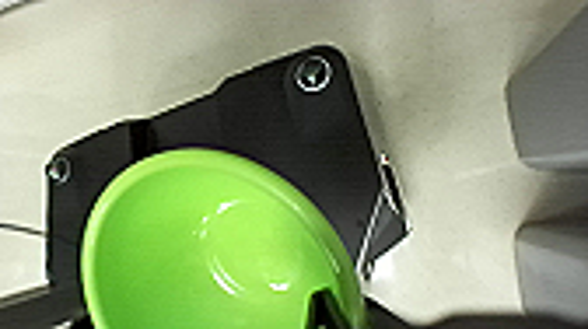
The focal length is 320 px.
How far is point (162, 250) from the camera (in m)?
0.157
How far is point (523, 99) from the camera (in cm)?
57.2
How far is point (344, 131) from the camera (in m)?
0.455
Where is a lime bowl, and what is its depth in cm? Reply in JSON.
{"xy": [218, 246], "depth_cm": 16.7}
